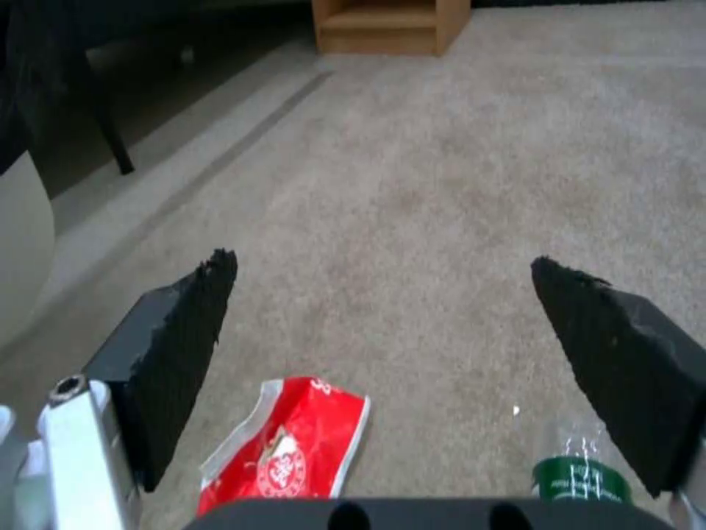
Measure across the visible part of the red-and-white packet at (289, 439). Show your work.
Actual span ~ 12.1 cm
Opposite edges: (216, 450), (362, 430)
Span in pixels = sqrt((362 - 216)**2 + (450 - 430)**2) = 147 px
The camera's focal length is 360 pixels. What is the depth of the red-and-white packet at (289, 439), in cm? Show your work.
Distance from the camera = focal length * actual span / span in pixels = 360 * 12.1 / 147 = 29.6 cm
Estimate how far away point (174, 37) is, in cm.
135.8
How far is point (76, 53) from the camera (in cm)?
63.7
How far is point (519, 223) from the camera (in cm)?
48.7
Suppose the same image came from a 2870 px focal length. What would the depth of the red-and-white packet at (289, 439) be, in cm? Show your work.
Distance from the camera = focal length * actual span / span in pixels = 2870 * 12.1 / 147 = 236.2 cm
